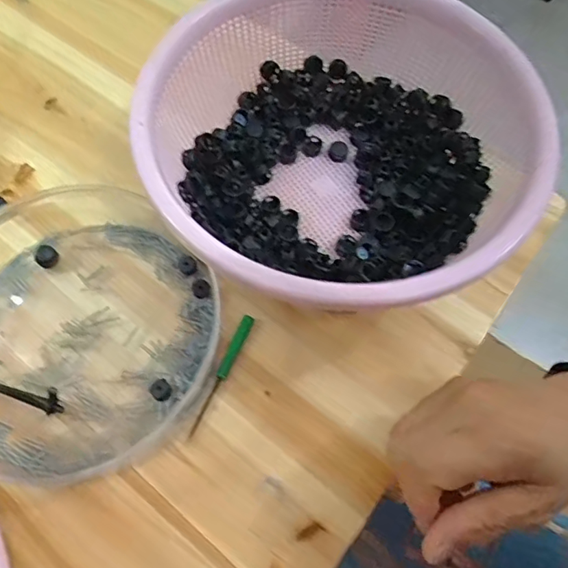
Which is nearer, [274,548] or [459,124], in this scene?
[274,548]

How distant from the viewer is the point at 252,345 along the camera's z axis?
37.1cm

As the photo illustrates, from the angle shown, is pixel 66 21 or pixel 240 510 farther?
pixel 66 21

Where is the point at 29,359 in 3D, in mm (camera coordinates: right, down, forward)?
(-186, 55, 357)

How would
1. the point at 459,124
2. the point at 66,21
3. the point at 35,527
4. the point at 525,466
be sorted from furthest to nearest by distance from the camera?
the point at 66,21
the point at 459,124
the point at 35,527
the point at 525,466

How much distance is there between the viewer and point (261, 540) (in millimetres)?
322

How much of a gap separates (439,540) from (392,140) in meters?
0.300

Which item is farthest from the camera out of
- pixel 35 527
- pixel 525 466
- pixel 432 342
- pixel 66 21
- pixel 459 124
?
pixel 66 21

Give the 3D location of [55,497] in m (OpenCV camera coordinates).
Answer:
(-0.150, 0.140, 0.327)

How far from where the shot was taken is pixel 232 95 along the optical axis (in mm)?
437

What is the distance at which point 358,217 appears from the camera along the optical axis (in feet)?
1.319

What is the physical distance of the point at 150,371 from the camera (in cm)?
35.2

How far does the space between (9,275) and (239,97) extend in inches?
9.72

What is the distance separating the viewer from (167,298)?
1.240 feet

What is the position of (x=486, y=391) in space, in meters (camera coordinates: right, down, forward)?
(0.105, 0.055, 0.267)

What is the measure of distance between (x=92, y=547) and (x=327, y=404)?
17.8cm

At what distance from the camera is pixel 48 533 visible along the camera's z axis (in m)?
0.320

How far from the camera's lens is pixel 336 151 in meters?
0.432

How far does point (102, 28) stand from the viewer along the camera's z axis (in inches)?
19.56

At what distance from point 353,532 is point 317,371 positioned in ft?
0.340

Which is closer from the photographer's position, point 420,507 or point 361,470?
point 420,507

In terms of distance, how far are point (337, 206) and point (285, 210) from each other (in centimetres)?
4.4

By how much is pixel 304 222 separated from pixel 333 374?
0.124 m
